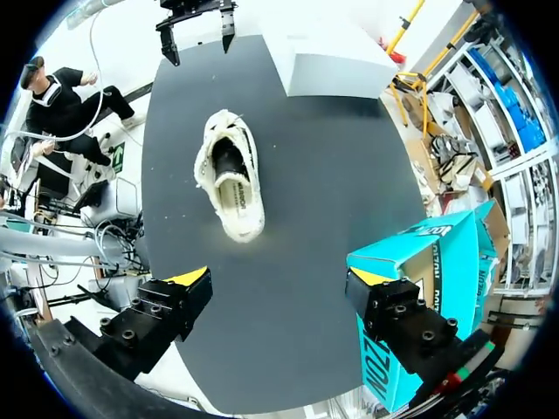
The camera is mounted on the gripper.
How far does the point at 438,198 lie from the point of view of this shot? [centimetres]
114.9 cm
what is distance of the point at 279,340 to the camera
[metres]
0.303 m
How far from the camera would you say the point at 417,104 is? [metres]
1.347 m
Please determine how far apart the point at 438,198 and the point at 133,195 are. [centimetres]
228.6 cm
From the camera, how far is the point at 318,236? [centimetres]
34.8 cm
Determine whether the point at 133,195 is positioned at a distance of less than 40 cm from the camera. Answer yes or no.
no
